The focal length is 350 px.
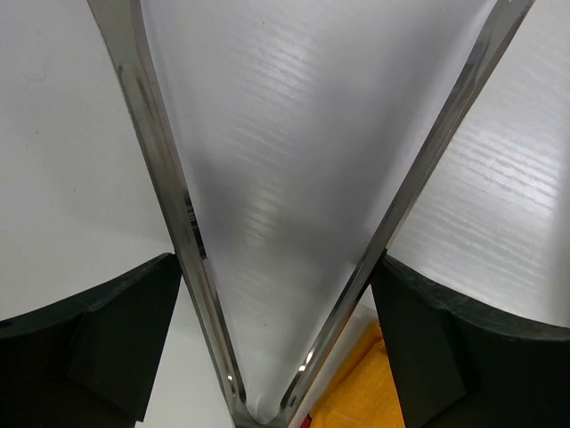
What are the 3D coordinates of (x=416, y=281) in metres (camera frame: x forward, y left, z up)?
(0.106, -0.039, -0.019)

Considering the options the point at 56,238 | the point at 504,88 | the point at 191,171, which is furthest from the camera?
the point at 56,238

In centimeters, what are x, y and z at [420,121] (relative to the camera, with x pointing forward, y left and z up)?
(12.7, -4.9, 3.5)

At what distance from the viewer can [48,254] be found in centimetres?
17.5

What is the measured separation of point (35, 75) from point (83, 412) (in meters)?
0.14

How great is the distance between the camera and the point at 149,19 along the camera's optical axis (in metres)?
0.13

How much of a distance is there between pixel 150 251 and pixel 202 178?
47 millimetres

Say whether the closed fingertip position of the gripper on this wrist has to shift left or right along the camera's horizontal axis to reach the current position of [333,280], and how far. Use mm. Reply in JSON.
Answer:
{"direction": "right", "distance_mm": 26}

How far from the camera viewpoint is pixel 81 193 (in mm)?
159

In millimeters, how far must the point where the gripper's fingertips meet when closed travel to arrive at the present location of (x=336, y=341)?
53

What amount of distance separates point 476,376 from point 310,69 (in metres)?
0.11

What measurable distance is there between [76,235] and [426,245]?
0.531ft

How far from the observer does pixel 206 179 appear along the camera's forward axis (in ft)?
0.48

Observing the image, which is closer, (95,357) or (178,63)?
(95,357)

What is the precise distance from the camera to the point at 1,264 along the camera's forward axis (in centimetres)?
18.2

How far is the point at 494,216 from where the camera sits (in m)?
0.13

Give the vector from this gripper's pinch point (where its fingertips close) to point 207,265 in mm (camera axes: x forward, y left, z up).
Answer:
(13, 32, -5)

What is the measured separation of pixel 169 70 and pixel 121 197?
6.0cm

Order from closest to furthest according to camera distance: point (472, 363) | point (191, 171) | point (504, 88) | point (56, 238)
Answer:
point (472, 363), point (504, 88), point (191, 171), point (56, 238)

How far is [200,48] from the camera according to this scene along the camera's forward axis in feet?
0.42

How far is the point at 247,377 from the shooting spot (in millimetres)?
182

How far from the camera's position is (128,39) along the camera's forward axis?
133 millimetres

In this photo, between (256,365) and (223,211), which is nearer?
(223,211)

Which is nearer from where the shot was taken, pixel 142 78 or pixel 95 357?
pixel 95 357

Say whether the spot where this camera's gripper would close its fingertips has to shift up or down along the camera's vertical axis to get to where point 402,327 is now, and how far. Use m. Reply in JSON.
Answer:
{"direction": "down", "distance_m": 0.018}

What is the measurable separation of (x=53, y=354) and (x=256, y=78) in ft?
0.35

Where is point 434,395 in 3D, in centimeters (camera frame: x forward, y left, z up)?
(8.7, -3.7, -4.4)
